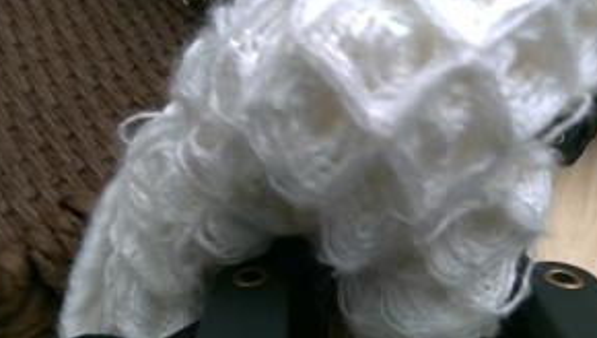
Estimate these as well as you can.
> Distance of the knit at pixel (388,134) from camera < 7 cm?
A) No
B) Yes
B
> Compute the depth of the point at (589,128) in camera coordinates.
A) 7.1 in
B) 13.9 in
A
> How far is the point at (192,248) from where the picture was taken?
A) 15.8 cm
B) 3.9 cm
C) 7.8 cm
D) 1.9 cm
C
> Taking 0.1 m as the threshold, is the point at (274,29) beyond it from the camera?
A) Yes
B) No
B
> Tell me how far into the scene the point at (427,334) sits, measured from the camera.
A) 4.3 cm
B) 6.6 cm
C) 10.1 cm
B
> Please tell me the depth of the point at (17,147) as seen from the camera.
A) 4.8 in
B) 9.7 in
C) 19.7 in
B
